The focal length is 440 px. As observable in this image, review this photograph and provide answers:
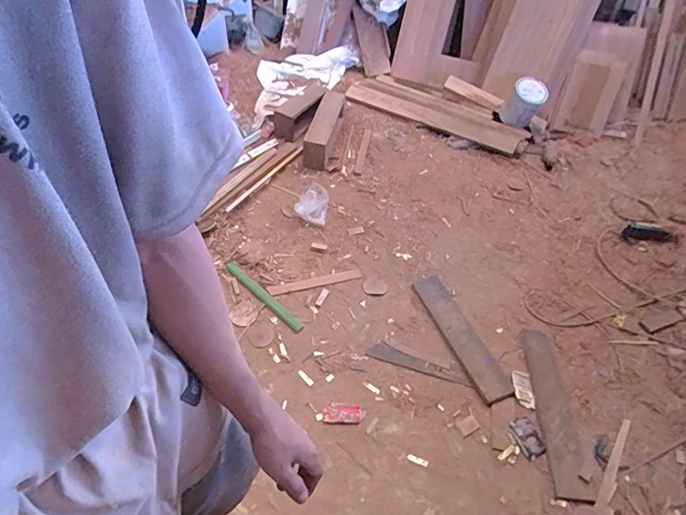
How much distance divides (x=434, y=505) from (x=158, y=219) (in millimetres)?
1231

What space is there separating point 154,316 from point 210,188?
13.0cm

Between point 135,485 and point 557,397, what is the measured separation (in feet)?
4.953

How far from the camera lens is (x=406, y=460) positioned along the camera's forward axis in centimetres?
132.2

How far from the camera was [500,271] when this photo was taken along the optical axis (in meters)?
1.882

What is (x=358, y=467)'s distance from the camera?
1286 mm

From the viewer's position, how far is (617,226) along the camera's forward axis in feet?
7.230

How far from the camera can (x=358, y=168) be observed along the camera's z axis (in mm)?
2271

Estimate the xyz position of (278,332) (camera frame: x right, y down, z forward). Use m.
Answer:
(-0.230, 0.267, 1.574)

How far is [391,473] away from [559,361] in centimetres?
75.3

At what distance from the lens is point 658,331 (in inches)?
68.88

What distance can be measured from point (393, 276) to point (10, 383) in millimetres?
1599

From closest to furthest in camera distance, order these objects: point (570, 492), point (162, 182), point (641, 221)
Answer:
point (162, 182) → point (570, 492) → point (641, 221)

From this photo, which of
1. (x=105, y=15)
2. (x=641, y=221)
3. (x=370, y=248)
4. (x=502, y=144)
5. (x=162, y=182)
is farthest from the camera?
(x=502, y=144)

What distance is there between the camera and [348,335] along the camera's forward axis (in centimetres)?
158.9

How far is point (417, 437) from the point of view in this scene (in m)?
1.374

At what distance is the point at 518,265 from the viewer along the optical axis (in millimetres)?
1913

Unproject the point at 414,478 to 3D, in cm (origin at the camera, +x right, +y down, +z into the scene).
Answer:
(20.6, 63.8, 128.5)

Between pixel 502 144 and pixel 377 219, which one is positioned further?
pixel 502 144

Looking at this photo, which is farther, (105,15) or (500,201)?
(500,201)

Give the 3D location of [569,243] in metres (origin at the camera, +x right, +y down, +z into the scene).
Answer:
(1.033, -0.063, 2.022)

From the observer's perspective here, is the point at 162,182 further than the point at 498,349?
No

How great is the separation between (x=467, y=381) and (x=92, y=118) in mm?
1457
